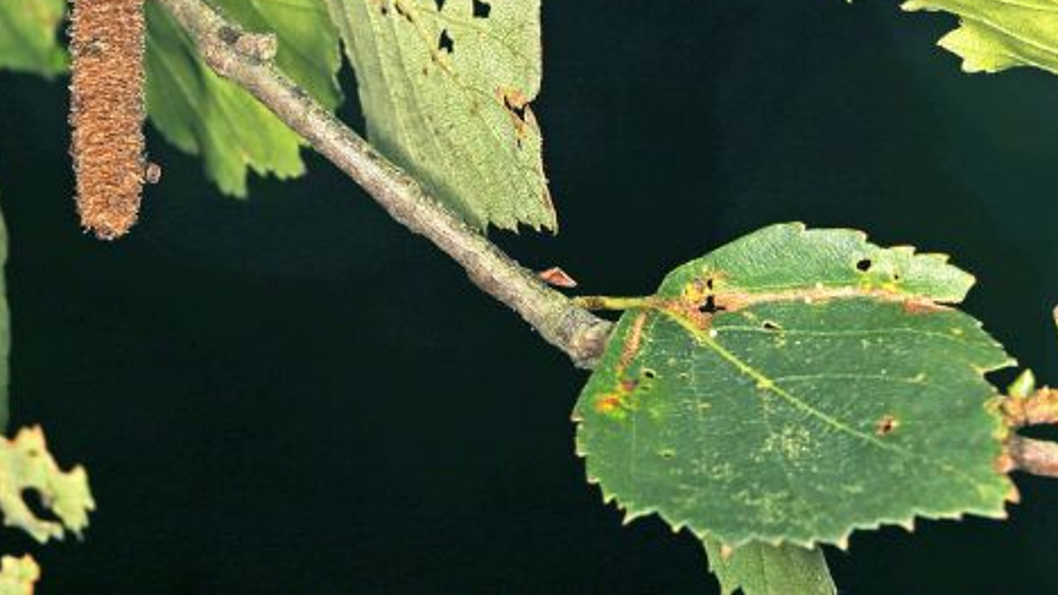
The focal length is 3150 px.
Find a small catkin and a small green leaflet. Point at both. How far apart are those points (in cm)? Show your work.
Small catkin: at (109, 35), depth ≈ 25.9 cm
Small green leaflet: at (796, 397), depth ≈ 25.0 cm
Difference across the image ≈ 6.2 cm
Depth difference = 25.9 − 25.0 = 0.9 cm
Straight-line distance = √(difference across the image² + depth difference²) = √(6.2² + 0.9²) = 6.3 cm
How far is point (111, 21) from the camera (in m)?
0.26
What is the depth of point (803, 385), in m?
0.25
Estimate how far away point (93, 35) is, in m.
0.26
